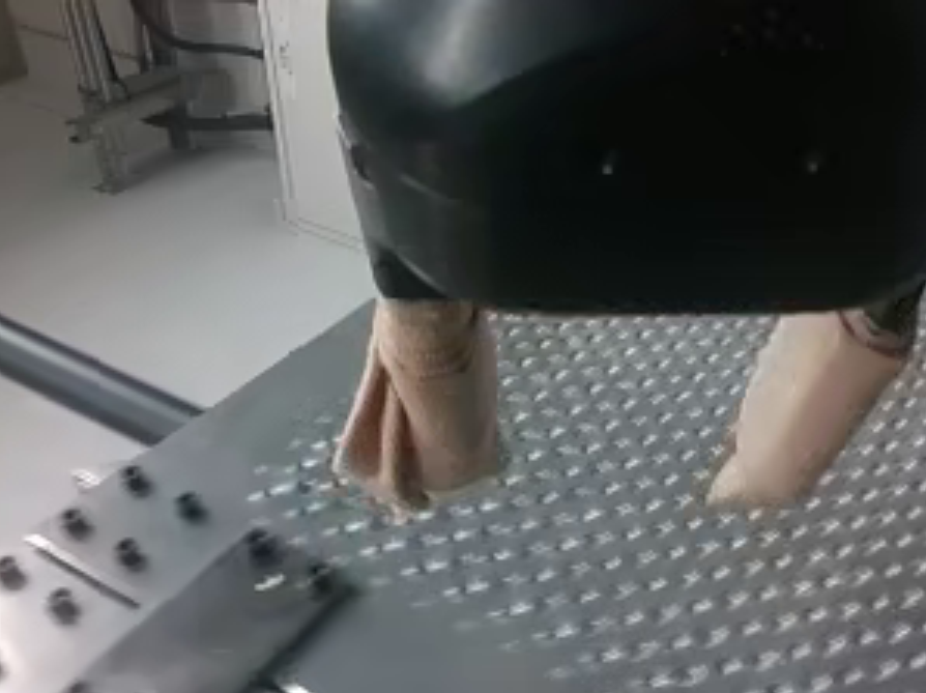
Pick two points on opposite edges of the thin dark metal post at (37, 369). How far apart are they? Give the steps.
Real size ≈ 2.9 cm
Opposite edges: (29, 387), (52, 340)
Apparent size = √((52 - 29)² + (387 - 340)²) = 52 px
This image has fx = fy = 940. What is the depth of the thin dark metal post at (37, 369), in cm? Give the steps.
Depth = focal length · real size / apparent size = 940 · 2.9 / 52 = 52.4 cm
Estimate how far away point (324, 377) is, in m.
0.47
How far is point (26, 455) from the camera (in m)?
1.45
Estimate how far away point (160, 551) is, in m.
0.37
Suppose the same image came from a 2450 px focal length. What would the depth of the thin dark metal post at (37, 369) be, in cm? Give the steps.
Depth = focal length · real size / apparent size = 2450 · 2.9 / 52 = 136.6 cm
